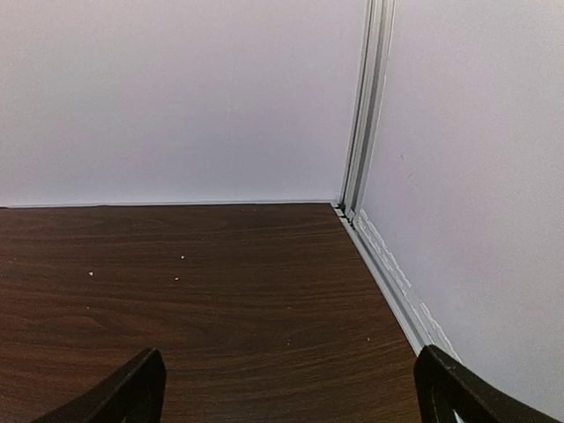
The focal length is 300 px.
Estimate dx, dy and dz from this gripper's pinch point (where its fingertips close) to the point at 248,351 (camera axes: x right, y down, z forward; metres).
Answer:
(-0.035, 0.068, 0.146)

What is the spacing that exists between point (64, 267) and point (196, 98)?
0.29 m

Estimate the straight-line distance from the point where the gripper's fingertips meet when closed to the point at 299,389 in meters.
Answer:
0.15

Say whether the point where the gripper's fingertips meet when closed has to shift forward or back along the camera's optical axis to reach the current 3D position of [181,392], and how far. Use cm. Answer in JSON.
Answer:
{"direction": "forward", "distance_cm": 10.0}

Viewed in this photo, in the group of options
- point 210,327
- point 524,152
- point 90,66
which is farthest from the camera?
point 90,66

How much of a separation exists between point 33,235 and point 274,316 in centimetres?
36.8

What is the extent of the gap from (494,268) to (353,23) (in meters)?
0.38

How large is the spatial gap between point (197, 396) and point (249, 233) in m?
0.23

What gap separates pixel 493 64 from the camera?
20.7 centimetres

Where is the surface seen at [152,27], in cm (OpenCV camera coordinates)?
(-18.9, -25.6, 33.8)

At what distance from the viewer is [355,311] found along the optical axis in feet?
0.95

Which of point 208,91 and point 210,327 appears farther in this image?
point 208,91

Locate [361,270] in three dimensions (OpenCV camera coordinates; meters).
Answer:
(0.091, 0.073, 0.347)

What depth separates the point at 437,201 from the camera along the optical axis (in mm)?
305

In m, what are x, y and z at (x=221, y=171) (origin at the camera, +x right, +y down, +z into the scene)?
(-0.101, -0.060, 0.457)

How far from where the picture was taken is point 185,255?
13.48 inches

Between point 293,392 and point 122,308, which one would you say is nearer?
point 293,392

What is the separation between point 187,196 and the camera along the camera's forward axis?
46.1cm

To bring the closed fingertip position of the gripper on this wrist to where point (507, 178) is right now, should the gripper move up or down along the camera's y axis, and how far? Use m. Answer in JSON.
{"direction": "up", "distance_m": 0.081}

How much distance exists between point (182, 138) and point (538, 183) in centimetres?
43.8

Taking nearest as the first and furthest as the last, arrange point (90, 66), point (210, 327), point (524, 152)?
point (524, 152), point (210, 327), point (90, 66)

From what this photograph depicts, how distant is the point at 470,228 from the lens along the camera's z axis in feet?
0.83

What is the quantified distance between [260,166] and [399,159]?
0.692ft

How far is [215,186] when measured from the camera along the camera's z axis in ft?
1.53

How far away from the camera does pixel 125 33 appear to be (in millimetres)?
333

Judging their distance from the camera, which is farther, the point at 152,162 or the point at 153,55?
the point at 152,162

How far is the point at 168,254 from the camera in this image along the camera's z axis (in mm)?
339
